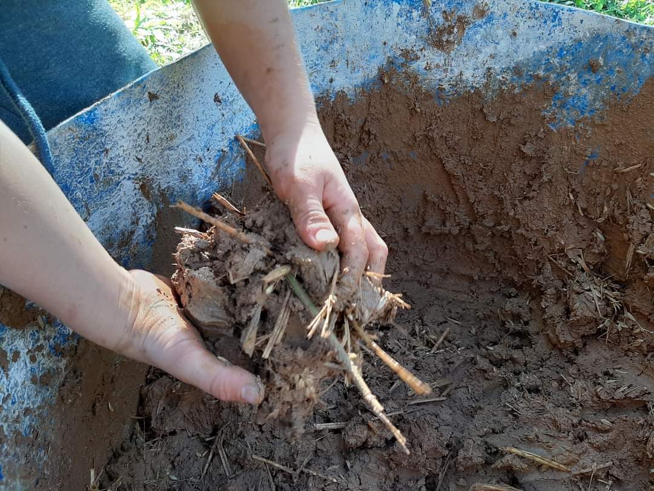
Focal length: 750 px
> Can you tell me whether the clump of wet clay at (280, 309) or the straw piece at (350, 367) is the bigger object?
clump of wet clay
> Give your best guess for how wide the straw piece at (350, 367) is. [inches]
0.2
> What's the camera depth reading for the straw piece at (350, 367)? [inches]
17.1
> Report the depth value at the clump of wet clay at (280, 309). [inches]
17.6
> Using depth, how far is the straw piece at (350, 367) from the clump of wet clay at (280, 309)? [inches]
2.1
